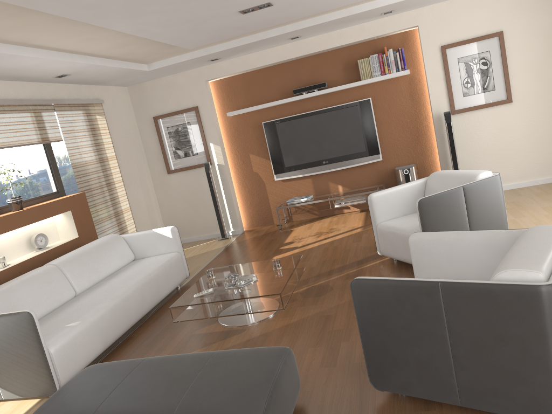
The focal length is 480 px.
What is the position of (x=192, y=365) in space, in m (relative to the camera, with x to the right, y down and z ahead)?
(-0.44, 0.83, 2.51)

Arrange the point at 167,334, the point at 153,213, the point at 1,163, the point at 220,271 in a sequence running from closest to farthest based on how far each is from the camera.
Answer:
the point at 167,334 < the point at 220,271 < the point at 1,163 < the point at 153,213

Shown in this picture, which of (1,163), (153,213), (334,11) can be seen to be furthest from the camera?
(153,213)

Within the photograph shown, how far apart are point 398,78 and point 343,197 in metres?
1.78

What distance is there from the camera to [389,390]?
2403 millimetres

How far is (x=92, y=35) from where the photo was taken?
425 centimetres

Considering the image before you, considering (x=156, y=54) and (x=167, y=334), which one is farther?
(x=156, y=54)

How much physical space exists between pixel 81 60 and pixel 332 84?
336cm

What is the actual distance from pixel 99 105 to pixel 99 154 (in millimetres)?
711

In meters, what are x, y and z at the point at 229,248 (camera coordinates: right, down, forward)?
(-0.63, 0.56, 6.48)

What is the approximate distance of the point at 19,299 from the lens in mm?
3762

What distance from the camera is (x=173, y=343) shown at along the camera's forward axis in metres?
3.74

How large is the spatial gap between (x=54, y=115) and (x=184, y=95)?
2.02m

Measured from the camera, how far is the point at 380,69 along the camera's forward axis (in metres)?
6.41

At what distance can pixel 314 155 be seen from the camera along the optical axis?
693cm

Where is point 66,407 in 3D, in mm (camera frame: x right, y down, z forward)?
(-1043, 995, 2376)

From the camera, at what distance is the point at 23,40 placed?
393 centimetres

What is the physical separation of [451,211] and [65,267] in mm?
3423

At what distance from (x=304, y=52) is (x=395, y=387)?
16.8 ft

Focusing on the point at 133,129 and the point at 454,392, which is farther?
the point at 133,129

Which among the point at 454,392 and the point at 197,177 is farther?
the point at 197,177

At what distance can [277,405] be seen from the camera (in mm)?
2173

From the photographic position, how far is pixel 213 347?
349 cm
